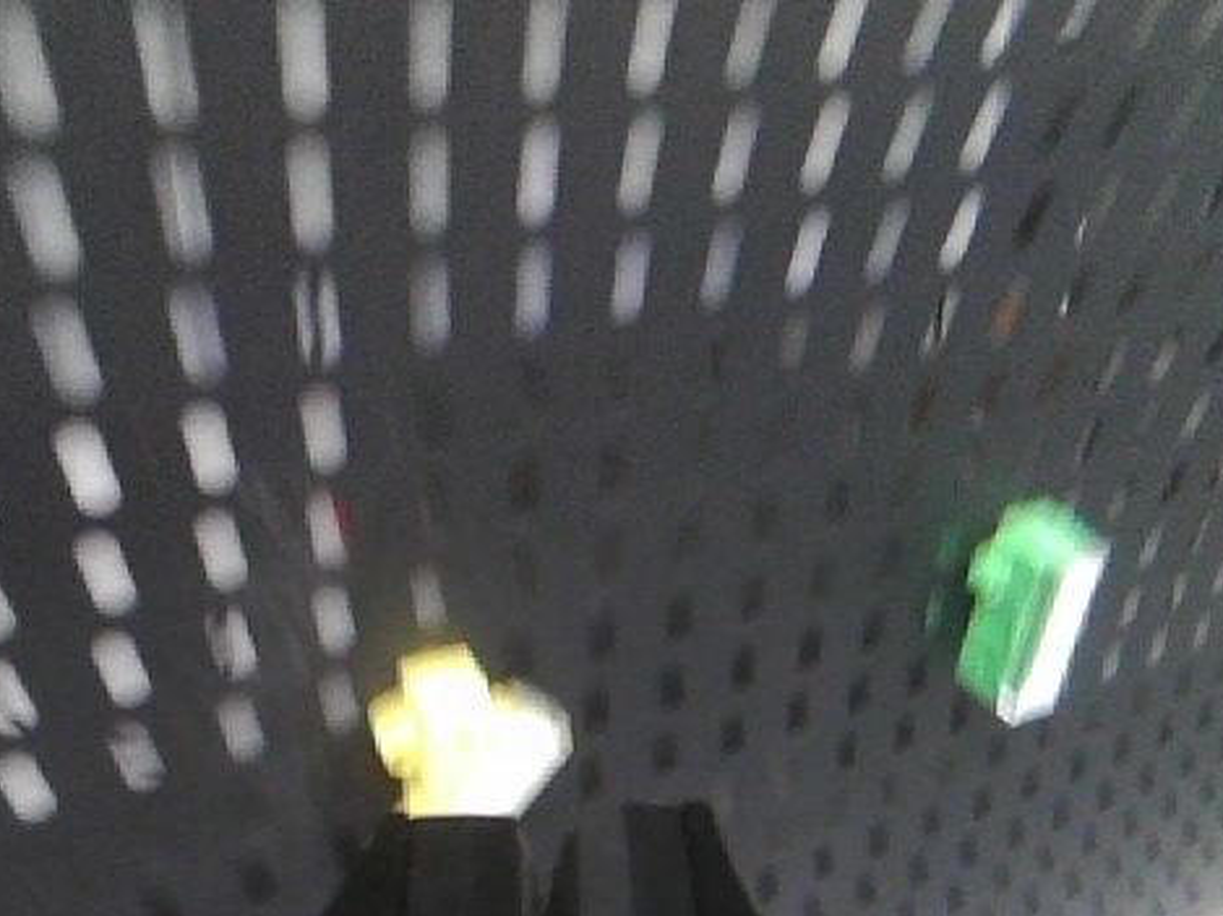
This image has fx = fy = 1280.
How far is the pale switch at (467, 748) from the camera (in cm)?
21.1
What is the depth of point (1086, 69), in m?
0.210
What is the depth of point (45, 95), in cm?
14.8
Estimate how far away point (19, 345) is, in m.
0.159
